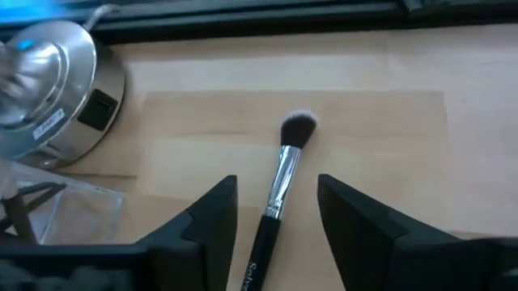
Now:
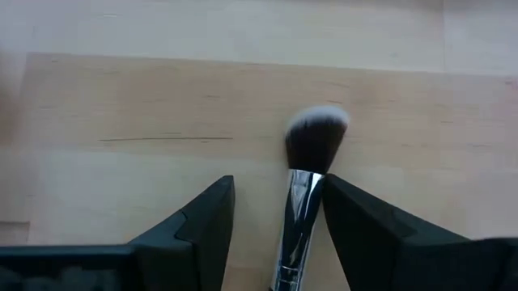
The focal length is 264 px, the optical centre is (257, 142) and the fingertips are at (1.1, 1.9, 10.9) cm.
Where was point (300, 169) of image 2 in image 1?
[285, 145]
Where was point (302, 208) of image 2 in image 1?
[285, 166]
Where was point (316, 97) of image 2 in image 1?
[299, 107]
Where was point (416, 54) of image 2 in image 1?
[370, 80]
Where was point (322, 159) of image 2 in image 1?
[300, 140]
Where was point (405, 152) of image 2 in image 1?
[361, 140]
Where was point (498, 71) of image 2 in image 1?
[429, 88]
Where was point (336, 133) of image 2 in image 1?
[309, 125]
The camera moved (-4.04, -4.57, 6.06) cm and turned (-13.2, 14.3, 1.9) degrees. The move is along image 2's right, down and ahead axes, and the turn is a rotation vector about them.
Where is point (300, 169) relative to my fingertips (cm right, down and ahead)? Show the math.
Same point in image 1: (285, 145)
Lens distortion: small
Corrected for the turn = (285, 145) rotated by (13.2, -14.3, -1.9) degrees = (217, 83)
Shift in y = 83 - 169 = -86 px
Pixels from centre = 83 - 142 = -59 px
Depth = (focal length * move down - pixels from centre * move ahead) / shift = (264 * (-4.57) - (-59) * 6.06) / (-86) = (-1206.48 - (-357.54)) / (-86) = -848.94 / (-86) = 9.9 cm
Right of the camera = (x - centre x) * depth / focal length = (300 - 257) * 9.9 / 264 = 1.6 cm
Down from the camera = (y - centre y) * depth / focal length = (169 - 142) * 9.9 / 264 = 1.0 cm
From the fingertips = (right, down, depth) - fingertips = (1.6, 1.0, 9.9) - (1.1, 1.9, 10.9) = (0.5, -0.9, -1.0) cm
Is that point where the fingertips would close? maybe
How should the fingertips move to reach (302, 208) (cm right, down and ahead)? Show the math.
Same point in image 1: (285, 166)
Lens distortion: small
Corrected for the turn = (285, 166) rotated by (13.2, -14.3, -1.9) degrees = (218, 105)
Shift in y = 105 - 208 = -103 px
Pixels from centre = 105 - 142 = -37 px
Depth = (focal length * move down - pixels from centre * move ahead) / shift = (264 * (-4.57) - (-37) * 6.06) / (-103) = (-1206.48 - (-224.22)) / (-103) = -982.26 / (-103) = 9.5 cm
Right of the camera = (x - centre x) * depth / focal length = (302 - 257) * 9.5 / 264 = 1.6 cm
Down from the camera = (y - centre y) * depth / focal length = (208 - 142) * 9.5 / 264 = 2.4 cm
From the fingertips = (right, down, depth) - fingertips = (1.6, 2.4, 9.5) - (1.1, 1.9, 10.9) = (0.5, 0.5, -1.4) cm
Is that point where the fingertips would close? yes
